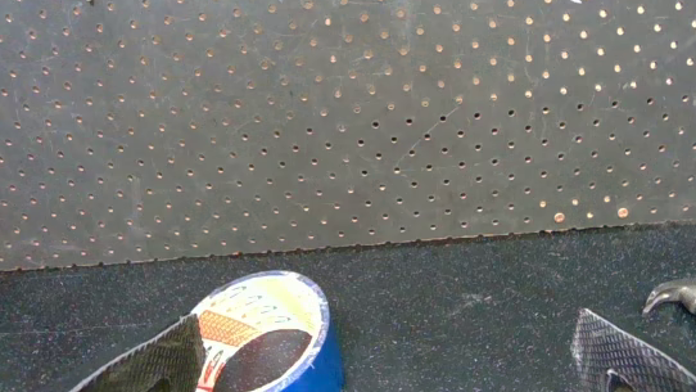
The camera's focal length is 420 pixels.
Given the wrist camera frame, should the end effector be moved up or down to point directly at the round tape roll?

down

Is the gripper going to be short of the round tape roll even after moving 20 cm in the direction it points?

no

Determine whether the round tape roll is positioned to the right of the gripper in the frame.

no

